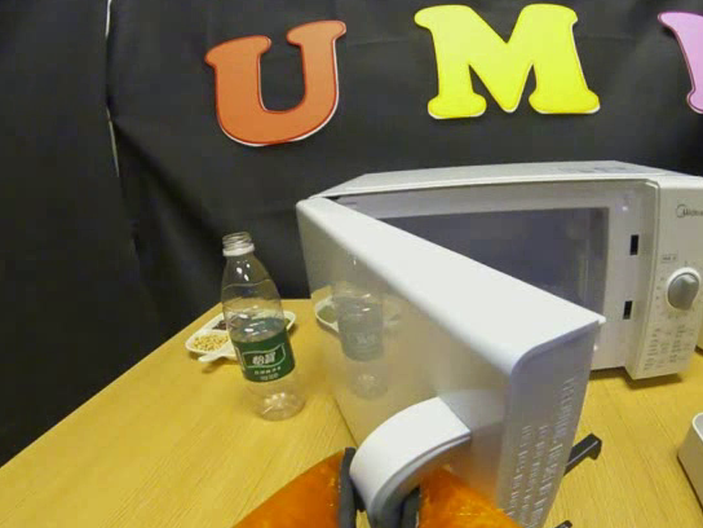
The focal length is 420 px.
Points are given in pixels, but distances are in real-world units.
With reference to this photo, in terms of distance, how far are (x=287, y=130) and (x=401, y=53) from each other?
11.14 inches

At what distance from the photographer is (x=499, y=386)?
9.4 centimetres

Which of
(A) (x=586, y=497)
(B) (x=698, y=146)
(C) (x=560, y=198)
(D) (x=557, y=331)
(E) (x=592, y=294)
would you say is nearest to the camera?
(D) (x=557, y=331)

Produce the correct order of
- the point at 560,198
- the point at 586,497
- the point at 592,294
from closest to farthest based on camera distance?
the point at 586,497 < the point at 560,198 < the point at 592,294

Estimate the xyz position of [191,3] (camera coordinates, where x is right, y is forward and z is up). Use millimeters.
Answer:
(-384, 725, 686)

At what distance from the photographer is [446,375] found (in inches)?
4.72

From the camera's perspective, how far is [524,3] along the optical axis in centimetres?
63.3

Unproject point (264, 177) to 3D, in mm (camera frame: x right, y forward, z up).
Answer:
(-175, 796, 195)

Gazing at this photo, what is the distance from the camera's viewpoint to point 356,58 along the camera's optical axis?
2.377 feet

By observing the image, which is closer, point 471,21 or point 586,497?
point 586,497

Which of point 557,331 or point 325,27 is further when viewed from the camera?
point 325,27

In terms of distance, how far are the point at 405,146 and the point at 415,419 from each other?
2.308ft

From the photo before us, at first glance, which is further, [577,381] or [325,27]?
[325,27]

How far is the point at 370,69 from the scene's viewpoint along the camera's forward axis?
725 millimetres

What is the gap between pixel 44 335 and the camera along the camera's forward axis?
666 millimetres

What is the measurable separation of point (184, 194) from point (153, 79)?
1.062 ft

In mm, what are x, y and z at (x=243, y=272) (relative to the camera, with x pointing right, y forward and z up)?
(-103, 382, -9)

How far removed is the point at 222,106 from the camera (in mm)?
777

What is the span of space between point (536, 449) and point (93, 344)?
0.911m

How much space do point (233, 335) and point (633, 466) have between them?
1.298ft

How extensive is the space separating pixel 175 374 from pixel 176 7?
898mm

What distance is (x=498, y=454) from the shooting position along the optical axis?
0.099m

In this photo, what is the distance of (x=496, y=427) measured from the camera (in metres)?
0.098
